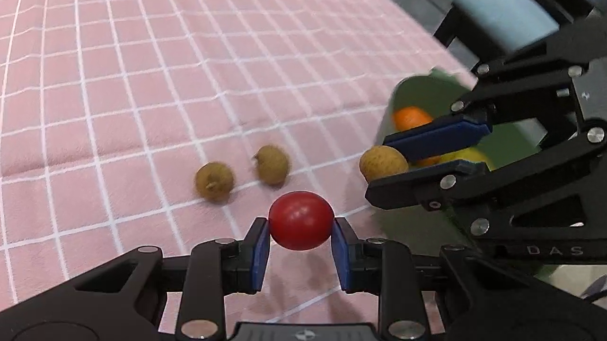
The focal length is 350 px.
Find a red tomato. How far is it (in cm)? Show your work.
Position in the image: (301, 221)
Endpoints: (268, 221), (333, 221)
Apparent size = 333 - 268 = 65 px
Physical size ≈ 2.9 cm
Depth = focal length × physical size / apparent size = 350 × 2.9 / 65 = 15.6 cm
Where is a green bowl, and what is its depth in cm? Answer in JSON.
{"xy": [417, 92], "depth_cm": 29.6}
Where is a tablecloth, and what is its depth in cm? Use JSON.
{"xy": [114, 73], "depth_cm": 27.8}
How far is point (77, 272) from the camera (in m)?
0.168
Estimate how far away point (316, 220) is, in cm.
15.2
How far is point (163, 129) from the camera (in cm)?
26.0
